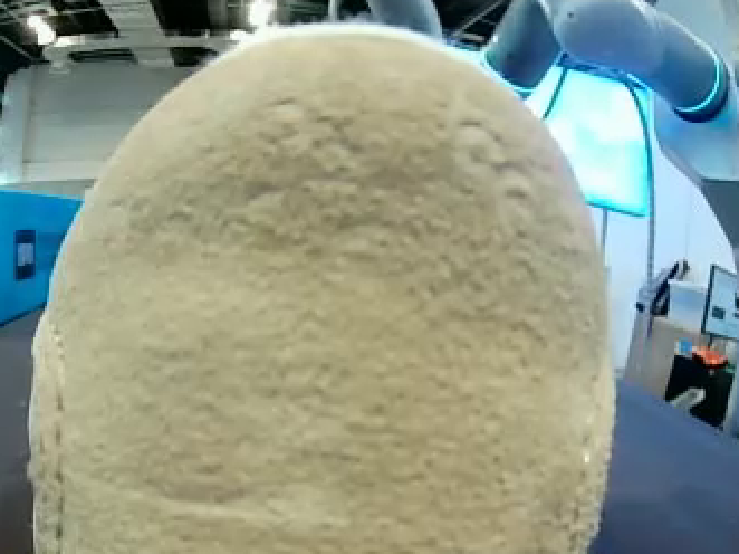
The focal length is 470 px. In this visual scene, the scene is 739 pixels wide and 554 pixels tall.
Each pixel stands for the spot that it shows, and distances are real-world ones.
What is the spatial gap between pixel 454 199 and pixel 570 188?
0.057 feet

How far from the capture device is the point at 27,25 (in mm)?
4542

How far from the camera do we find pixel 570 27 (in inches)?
18.08

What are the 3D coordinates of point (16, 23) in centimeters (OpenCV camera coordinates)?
(-442.5, -379.0, 440.6)

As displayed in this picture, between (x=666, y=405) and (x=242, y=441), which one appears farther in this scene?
(x=666, y=405)

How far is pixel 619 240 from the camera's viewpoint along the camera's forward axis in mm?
3110

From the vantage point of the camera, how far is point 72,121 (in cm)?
578.7

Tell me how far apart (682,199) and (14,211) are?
3.399 metres

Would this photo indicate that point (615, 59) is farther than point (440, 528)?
Yes

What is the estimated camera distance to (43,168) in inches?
222.48

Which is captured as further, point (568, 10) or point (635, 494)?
point (568, 10)

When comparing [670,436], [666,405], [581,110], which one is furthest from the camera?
[581,110]

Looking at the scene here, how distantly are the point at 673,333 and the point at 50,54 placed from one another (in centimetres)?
795.6

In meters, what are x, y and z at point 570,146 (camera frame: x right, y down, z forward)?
(0.931, -0.628, 1.994)

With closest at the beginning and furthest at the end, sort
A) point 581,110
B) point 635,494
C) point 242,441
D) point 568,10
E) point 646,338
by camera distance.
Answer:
point 242,441
point 635,494
point 568,10
point 581,110
point 646,338

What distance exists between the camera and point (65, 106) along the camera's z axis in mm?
5718

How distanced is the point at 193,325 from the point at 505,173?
0.036 meters

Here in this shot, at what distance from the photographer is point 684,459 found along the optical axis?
0.256 metres

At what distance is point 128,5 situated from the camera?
4.581 m

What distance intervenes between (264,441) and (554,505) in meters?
0.032

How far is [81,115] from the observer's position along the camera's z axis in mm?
5838

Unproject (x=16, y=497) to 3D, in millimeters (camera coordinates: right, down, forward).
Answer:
(-133, 79, 128)
